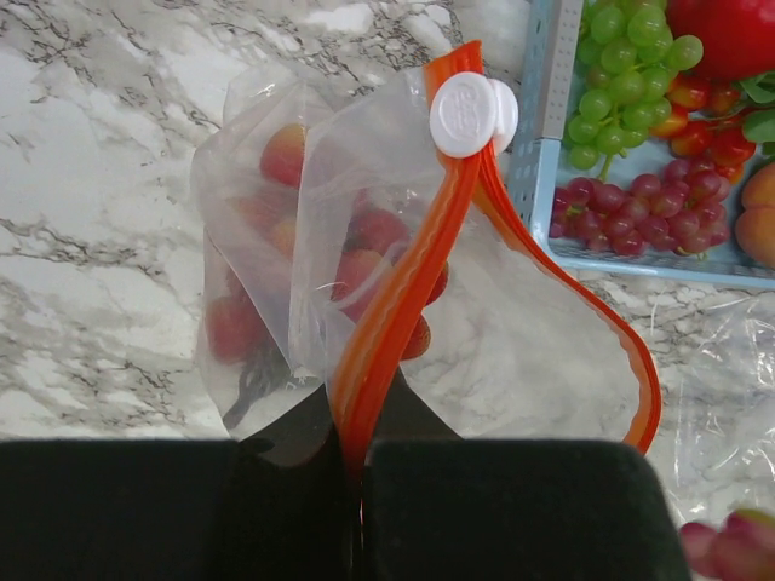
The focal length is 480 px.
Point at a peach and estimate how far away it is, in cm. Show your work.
Position in the image: (755, 229)
Edge pixels: (755, 207), (755, 259)
Size in the image = 259 − 207 = 52 px
Actual size ≈ 3.7 cm
Depth = focal length × actual size / size in the image = 480 × 3.7 / 52 = 34.2 cm
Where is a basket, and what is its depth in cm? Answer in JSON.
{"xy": [537, 168], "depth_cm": 24.9}
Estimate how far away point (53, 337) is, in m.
0.30
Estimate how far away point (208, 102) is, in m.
0.29
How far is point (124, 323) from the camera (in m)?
0.31
